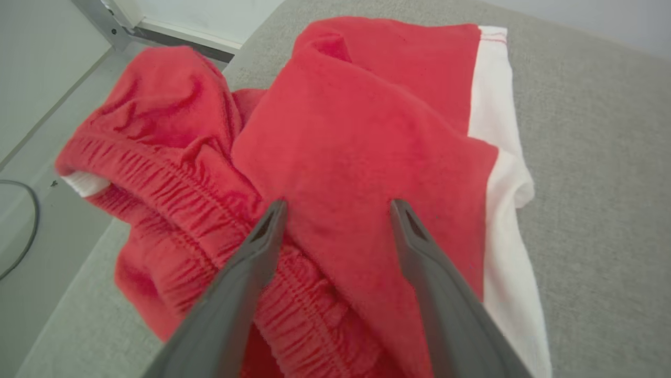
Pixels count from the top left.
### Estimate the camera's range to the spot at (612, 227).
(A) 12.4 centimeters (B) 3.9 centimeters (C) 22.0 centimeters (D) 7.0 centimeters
A

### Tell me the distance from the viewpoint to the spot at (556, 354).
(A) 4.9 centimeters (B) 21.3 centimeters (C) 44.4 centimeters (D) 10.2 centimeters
D

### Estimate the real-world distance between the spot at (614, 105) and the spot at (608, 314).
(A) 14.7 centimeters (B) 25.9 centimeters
A

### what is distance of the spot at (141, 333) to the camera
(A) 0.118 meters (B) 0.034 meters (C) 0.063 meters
A

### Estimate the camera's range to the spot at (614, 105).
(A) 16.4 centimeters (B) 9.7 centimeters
A

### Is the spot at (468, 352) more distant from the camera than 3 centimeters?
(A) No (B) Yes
B

